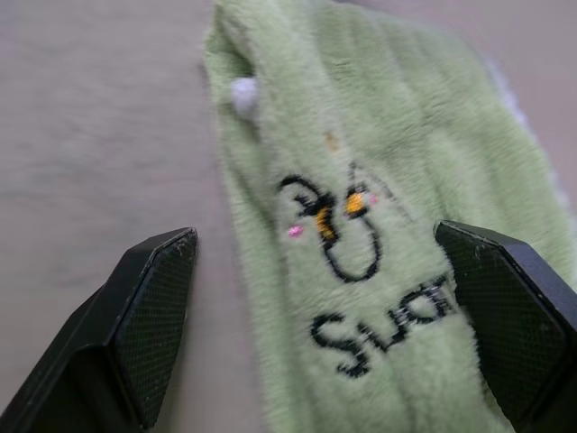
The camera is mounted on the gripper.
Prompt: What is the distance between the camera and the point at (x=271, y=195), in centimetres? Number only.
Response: 8

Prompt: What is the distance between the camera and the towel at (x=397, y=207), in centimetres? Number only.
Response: 9

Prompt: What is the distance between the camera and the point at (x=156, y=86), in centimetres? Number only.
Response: 11

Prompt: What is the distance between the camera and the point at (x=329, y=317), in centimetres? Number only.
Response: 7

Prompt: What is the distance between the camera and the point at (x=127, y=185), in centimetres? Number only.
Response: 10

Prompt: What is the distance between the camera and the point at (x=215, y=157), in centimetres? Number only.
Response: 11

